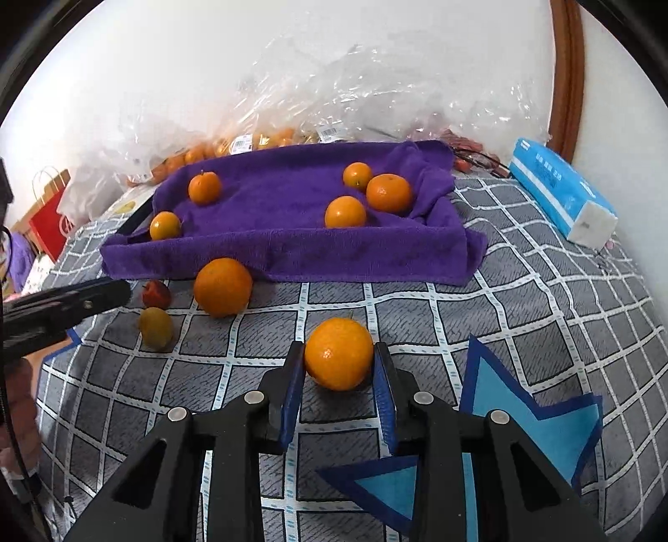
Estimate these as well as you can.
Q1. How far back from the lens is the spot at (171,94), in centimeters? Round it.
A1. That's 36 centimeters.

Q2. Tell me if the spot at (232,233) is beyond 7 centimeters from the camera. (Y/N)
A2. Y.

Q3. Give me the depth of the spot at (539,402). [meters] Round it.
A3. About 0.10 meters.

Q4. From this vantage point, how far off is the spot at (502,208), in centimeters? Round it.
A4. Maybe 23 centimeters.

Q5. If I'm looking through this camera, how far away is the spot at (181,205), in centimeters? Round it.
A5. The camera is 28 centimeters from the spot at (181,205).

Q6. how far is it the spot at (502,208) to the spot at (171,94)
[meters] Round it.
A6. About 0.66 meters.

